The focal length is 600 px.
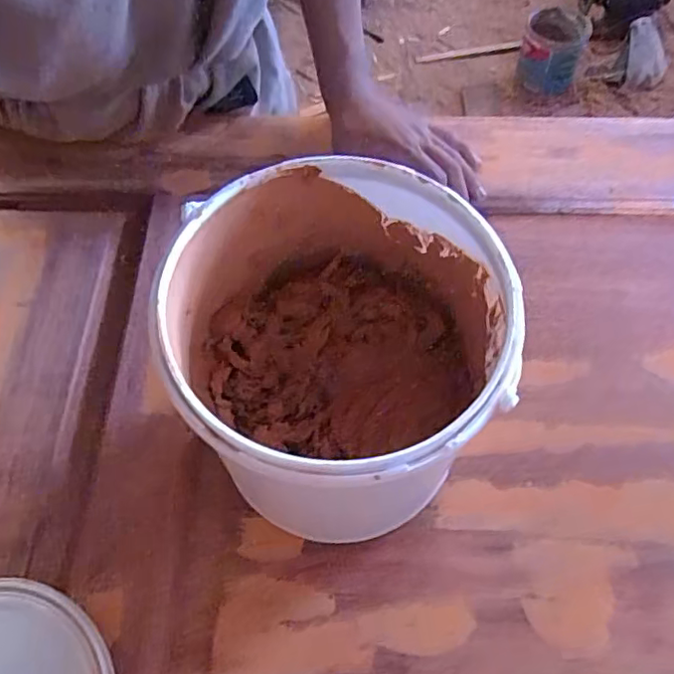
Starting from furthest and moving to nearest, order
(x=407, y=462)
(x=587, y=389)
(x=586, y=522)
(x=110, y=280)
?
(x=110, y=280)
(x=587, y=389)
(x=586, y=522)
(x=407, y=462)

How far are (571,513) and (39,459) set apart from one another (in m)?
0.389

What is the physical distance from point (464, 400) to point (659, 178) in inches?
14.10

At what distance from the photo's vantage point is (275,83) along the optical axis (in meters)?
0.621

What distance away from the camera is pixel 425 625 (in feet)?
1.272

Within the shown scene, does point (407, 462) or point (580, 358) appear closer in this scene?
point (407, 462)

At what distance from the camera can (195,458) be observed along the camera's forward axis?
434 millimetres

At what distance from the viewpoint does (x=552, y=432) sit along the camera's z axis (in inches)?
17.74

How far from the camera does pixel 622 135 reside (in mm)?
596

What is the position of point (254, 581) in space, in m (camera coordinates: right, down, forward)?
(-0.055, 0.164, 0.403)

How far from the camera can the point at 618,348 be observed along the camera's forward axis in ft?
1.575

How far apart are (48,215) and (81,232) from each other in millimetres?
39

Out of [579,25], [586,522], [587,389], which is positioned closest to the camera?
[586,522]

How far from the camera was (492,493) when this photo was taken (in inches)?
16.89

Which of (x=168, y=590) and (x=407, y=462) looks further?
(x=168, y=590)

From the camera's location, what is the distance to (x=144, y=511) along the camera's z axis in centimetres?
41.6

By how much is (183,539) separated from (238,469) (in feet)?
0.193

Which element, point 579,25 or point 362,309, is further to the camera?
point 579,25

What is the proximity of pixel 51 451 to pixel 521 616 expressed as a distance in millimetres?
355

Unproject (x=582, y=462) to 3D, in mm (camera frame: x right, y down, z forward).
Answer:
(179, 92, 437)

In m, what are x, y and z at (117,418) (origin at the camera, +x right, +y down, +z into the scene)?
(-0.163, 0.060, 0.447)

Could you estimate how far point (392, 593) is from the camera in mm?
398

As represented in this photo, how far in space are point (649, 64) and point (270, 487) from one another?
2081mm
